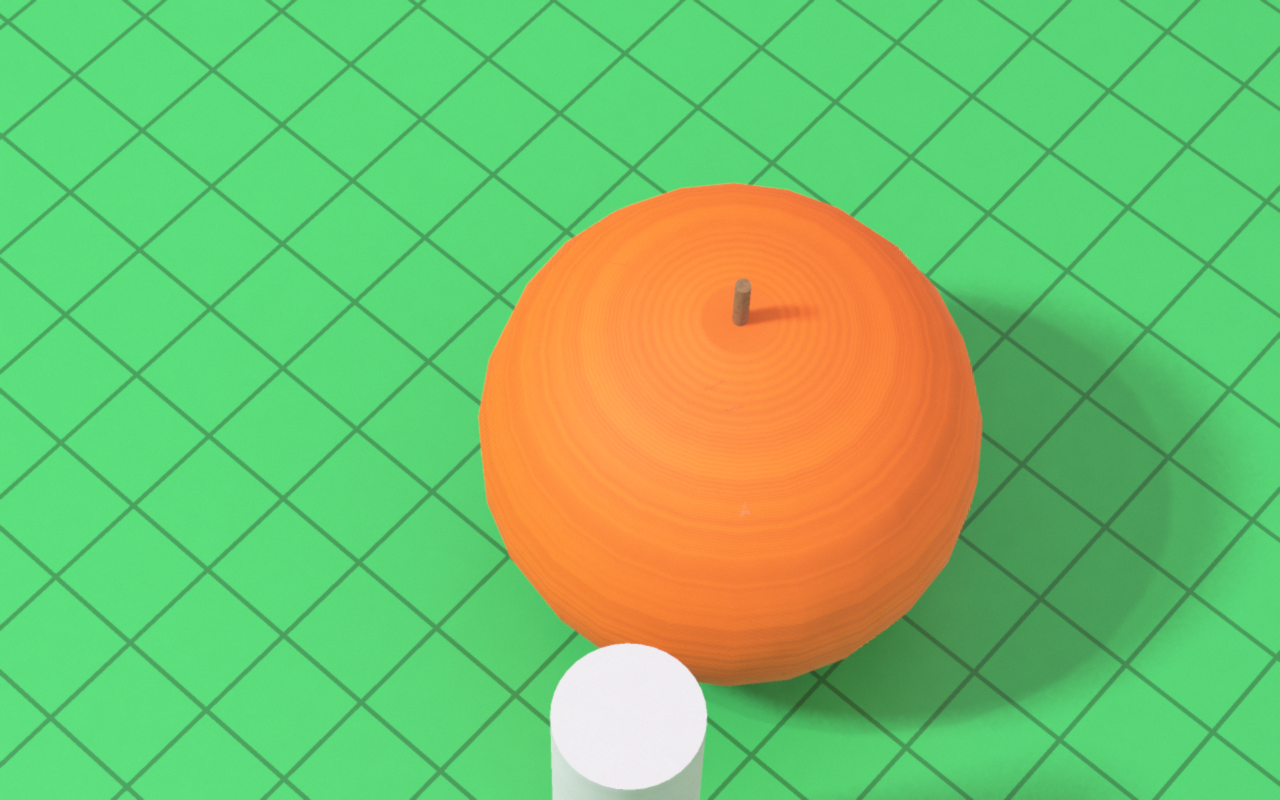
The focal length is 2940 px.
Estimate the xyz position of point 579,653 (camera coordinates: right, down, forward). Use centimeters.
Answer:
(-1.0, 4.3, 50.1)

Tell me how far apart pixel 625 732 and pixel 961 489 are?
0.08m

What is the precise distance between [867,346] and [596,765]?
0.08 meters

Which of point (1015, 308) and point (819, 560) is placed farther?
point (1015, 308)

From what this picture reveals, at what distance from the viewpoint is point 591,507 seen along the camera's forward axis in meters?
0.45

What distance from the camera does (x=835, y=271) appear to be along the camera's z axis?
0.45 meters

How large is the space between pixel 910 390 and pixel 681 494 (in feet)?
0.13

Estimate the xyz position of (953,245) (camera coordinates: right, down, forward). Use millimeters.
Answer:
(58, -28, 540)

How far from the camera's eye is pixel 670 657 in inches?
16.33

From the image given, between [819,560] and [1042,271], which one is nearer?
[819,560]

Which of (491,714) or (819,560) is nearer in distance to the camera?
(819,560)

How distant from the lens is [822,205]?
1.543ft

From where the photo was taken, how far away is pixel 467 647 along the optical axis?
50.1cm

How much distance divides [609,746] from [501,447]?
0.07 meters

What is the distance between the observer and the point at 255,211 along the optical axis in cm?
54.1

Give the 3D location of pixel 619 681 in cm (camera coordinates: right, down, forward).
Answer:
(-0.3, 4.0, 41.3)

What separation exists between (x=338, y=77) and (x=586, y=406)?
0.14 meters

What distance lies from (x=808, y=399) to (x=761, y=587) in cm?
3.0

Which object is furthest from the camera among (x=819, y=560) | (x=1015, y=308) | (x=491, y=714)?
(x=1015, y=308)

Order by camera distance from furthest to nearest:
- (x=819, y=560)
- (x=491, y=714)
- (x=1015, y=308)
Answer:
1. (x=1015, y=308)
2. (x=491, y=714)
3. (x=819, y=560)

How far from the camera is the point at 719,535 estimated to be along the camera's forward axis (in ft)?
1.45

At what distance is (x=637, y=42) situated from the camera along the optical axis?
1.838ft

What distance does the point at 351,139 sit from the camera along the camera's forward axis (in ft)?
1.80
